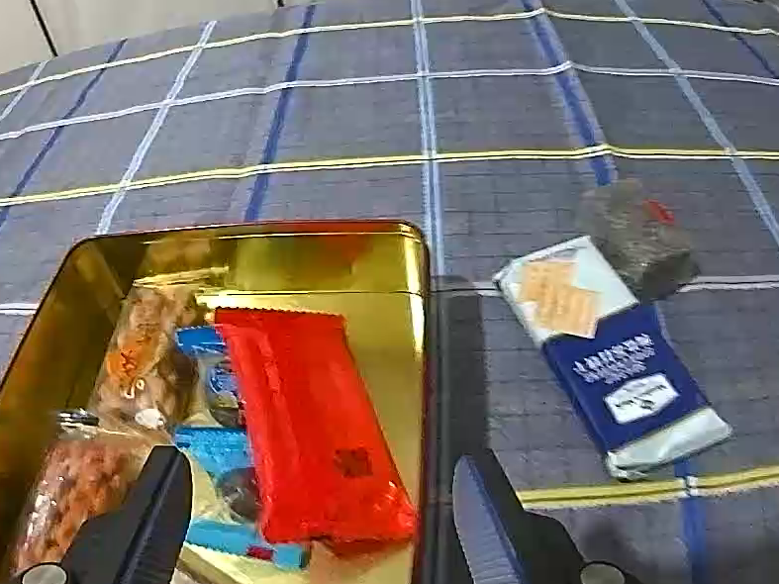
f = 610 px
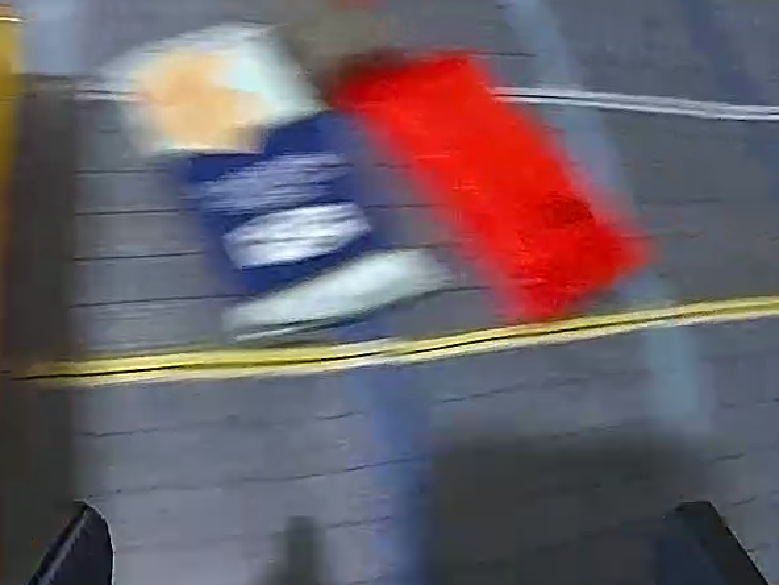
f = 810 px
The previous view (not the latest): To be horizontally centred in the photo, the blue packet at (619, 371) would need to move left.
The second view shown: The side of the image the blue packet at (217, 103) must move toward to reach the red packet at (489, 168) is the right.
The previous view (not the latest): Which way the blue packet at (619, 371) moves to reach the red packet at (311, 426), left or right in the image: left.
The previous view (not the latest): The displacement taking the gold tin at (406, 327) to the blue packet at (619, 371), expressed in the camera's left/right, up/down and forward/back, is 9.0 cm right, 1.8 cm down and 5.6 cm back.
